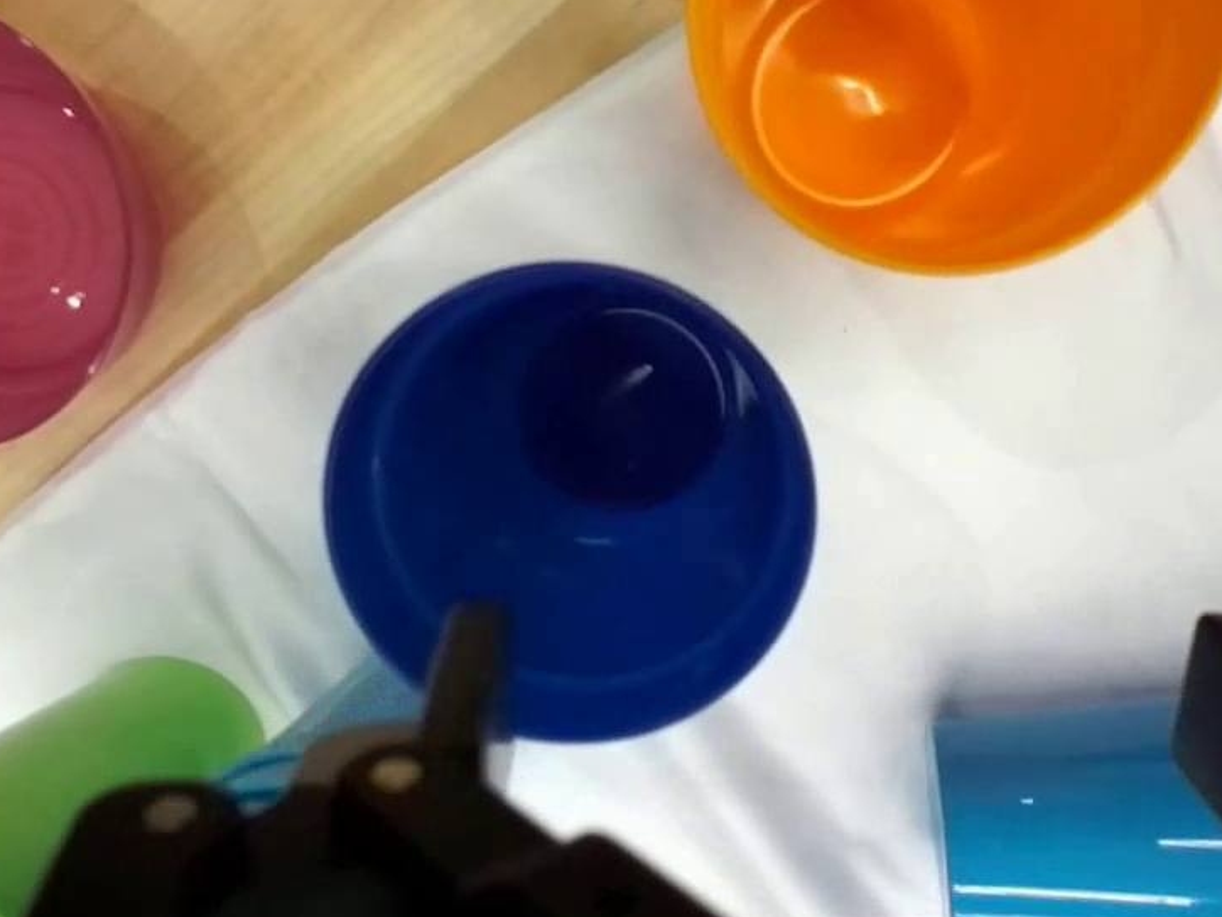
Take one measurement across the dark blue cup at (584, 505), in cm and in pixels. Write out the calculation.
Real size ≈ 9.2 cm
Opposite edges: (353, 386), (791, 612)
Apparent size = sqrt((791 - 353)^2 + (612 - 386)^2) = 493 px
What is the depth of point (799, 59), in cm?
34.1
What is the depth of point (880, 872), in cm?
39.7
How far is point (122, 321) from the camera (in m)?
0.346
